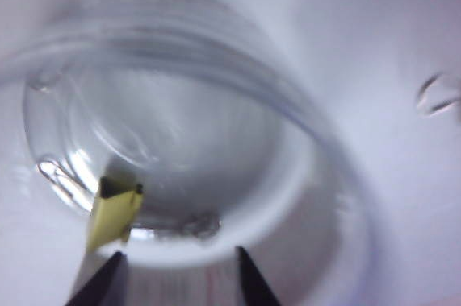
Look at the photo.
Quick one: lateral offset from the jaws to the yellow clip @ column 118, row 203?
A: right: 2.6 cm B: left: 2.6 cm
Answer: B: left: 2.6 cm
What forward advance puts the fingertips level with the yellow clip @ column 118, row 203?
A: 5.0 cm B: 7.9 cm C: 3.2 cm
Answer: C: 3.2 cm
